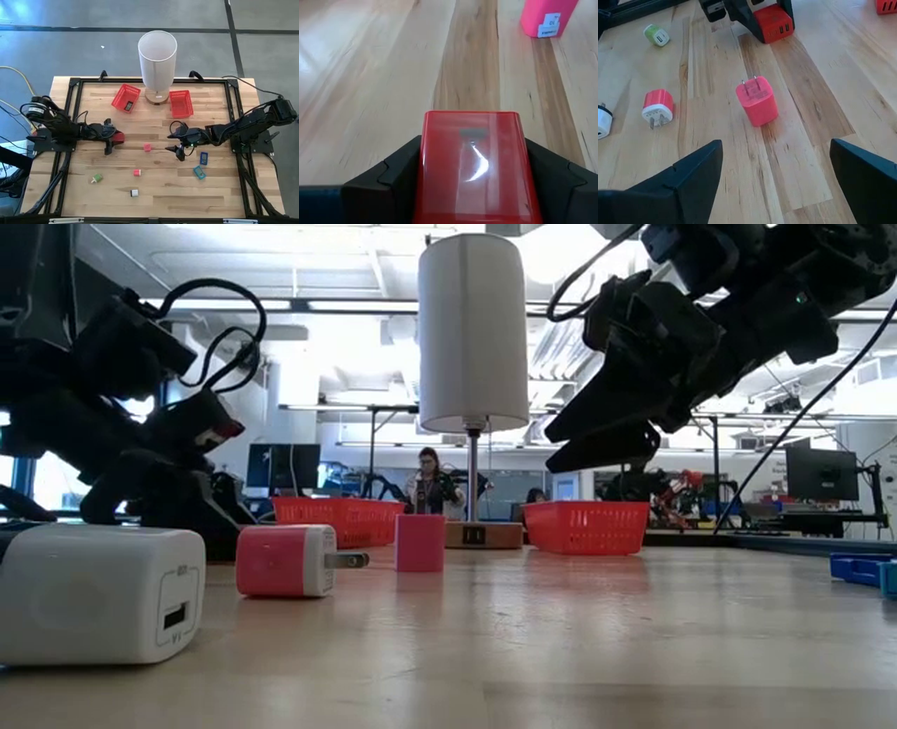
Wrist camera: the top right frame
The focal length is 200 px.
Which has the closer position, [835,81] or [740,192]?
[740,192]

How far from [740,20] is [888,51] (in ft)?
0.70

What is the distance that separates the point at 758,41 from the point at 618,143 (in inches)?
9.49

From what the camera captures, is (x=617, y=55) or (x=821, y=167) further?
(x=617, y=55)

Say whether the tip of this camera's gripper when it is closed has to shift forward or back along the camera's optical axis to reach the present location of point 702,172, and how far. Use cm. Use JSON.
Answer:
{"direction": "back", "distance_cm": 3.0}

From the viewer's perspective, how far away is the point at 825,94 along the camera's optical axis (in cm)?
22.2

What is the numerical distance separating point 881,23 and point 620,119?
0.39m

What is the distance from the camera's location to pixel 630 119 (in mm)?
290

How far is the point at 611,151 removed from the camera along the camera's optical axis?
26.4 cm

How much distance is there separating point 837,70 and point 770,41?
0.12 m

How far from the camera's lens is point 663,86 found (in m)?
0.32

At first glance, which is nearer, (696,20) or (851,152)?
(851,152)

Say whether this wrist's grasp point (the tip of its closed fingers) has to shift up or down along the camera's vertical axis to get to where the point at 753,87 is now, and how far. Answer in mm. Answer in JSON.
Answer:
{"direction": "up", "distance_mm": 44}

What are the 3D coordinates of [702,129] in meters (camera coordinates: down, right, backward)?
(0.021, -0.052, -0.242)

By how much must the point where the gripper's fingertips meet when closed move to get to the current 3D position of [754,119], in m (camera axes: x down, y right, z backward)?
(-0.011, -0.010, -0.104)

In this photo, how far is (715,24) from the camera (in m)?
0.38

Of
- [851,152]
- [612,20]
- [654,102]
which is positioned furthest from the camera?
[612,20]

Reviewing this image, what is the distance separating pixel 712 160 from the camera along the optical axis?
0.09 m

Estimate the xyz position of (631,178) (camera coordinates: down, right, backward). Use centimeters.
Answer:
(7.4, -12.8, -23.0)

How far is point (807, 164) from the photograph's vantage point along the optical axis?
18.2 centimetres

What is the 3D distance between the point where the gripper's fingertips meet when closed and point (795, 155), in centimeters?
9.0

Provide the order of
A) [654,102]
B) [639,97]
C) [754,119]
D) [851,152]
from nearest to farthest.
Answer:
1. [851,152]
2. [754,119]
3. [654,102]
4. [639,97]

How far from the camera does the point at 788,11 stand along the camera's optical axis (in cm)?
30.9

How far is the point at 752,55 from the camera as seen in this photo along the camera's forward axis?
0.30 meters

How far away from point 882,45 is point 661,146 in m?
0.30

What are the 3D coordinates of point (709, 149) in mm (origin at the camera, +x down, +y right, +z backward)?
(17, -17, -92)

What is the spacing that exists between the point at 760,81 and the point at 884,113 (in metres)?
0.13
